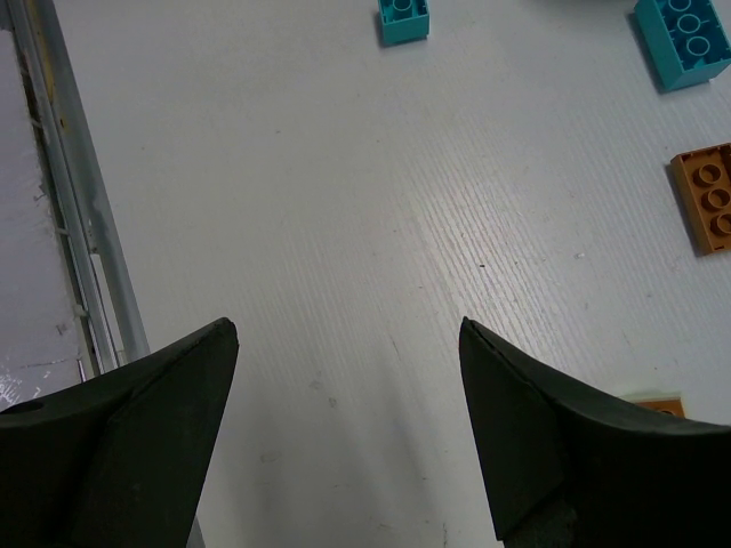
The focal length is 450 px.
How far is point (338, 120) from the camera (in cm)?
31.4
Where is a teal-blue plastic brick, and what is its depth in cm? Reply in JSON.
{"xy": [404, 17], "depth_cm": 30.5}
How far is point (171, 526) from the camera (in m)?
0.102
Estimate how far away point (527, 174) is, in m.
0.293
